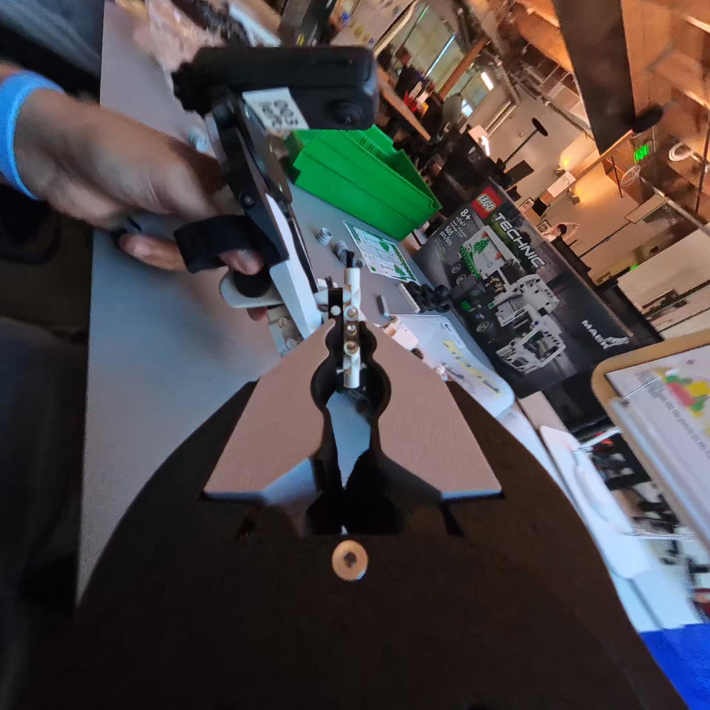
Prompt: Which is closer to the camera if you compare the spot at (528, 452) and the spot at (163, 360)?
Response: Closer: the spot at (528, 452)

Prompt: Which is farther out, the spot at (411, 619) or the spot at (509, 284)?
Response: The spot at (509, 284), it's more distant.

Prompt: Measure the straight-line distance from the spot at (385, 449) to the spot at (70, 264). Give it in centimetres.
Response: About 121.1 centimetres, straight-line.

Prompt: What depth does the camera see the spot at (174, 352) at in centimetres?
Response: 20.4 centimetres, roughly.

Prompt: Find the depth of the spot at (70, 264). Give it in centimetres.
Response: The spot at (70, 264) sits about 88.3 centimetres away.

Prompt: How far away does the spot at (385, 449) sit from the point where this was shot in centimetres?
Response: Roughly 7.3 centimetres.

